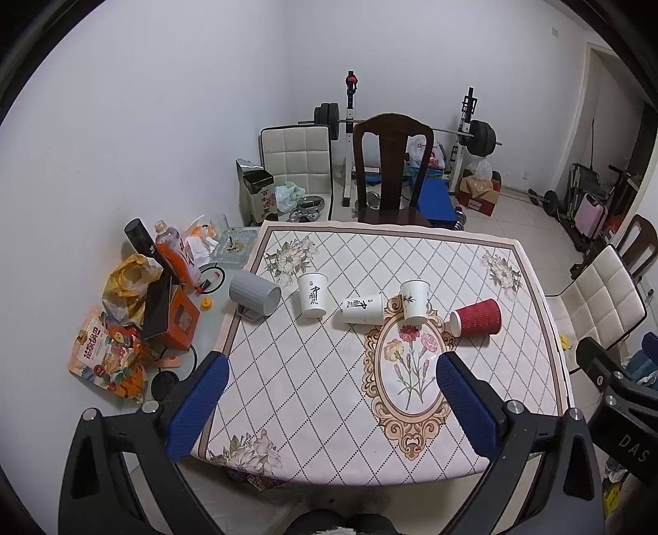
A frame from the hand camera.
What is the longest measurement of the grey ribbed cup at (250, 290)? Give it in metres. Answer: 0.124 metres
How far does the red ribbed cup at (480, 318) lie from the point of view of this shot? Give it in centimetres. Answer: 48.5 centimetres
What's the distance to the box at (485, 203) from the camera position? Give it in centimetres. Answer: 192.6 centimetres
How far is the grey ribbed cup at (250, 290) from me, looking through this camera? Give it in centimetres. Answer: 55.1 centimetres
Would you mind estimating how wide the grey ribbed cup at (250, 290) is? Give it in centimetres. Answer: 7.9 centimetres
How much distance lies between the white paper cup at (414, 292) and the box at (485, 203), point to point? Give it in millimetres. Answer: 1982 millimetres
